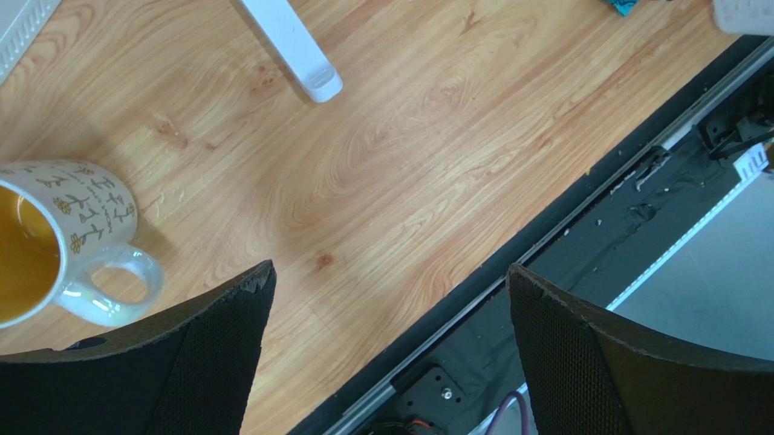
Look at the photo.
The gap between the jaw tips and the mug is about 20.6 cm.
